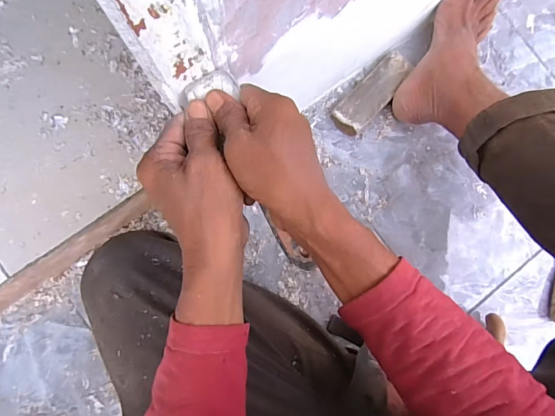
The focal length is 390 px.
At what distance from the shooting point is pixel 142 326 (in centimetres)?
41.2

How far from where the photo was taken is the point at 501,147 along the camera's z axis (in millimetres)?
409

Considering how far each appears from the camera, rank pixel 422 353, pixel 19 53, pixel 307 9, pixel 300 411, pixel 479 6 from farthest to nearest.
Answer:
pixel 19 53 → pixel 479 6 → pixel 300 411 → pixel 307 9 → pixel 422 353

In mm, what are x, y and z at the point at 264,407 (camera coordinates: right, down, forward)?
(-12, 207, 398)

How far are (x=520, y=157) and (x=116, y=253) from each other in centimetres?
43.7

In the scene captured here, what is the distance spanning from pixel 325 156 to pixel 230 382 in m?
0.372

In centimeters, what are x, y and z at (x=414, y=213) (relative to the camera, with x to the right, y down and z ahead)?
(21.2, 0.8, 57.7)

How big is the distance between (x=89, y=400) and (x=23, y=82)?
16.54 inches

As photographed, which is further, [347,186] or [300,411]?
[347,186]

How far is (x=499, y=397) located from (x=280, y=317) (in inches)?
11.63

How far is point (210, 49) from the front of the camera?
12.06 inches

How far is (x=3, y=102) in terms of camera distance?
1.670ft

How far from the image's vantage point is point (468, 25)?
483mm

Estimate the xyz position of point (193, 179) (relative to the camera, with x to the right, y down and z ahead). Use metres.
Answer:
(-0.060, -0.021, 0.288)

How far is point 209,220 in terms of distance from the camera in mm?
288

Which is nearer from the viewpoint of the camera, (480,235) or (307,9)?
(307,9)

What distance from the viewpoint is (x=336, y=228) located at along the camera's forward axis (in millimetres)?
272

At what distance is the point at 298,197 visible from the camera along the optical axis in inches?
10.82

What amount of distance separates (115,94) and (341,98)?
31.5 centimetres

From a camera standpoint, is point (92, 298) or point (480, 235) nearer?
point (92, 298)

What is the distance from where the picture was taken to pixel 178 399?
28.6cm

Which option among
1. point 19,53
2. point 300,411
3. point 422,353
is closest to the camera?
point 422,353

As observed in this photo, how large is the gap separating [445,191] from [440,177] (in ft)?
0.076
